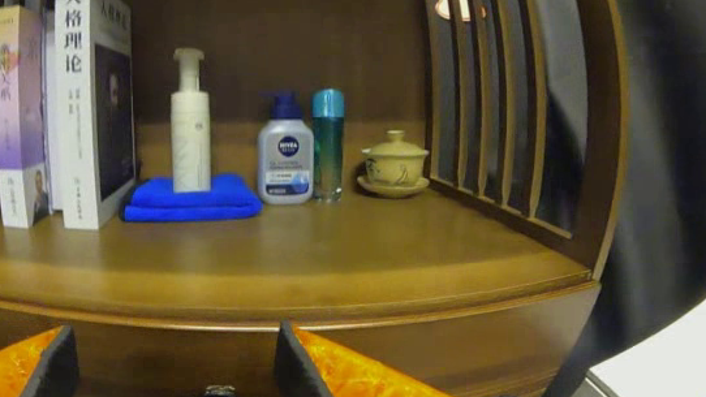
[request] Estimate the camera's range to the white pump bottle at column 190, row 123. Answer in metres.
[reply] Approximately 0.409 metres
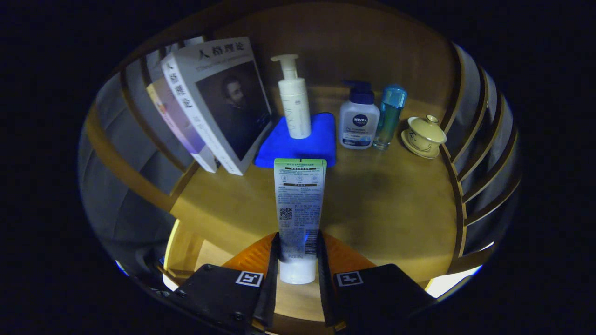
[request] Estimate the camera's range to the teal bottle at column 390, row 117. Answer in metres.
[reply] Approximately 0.183 metres
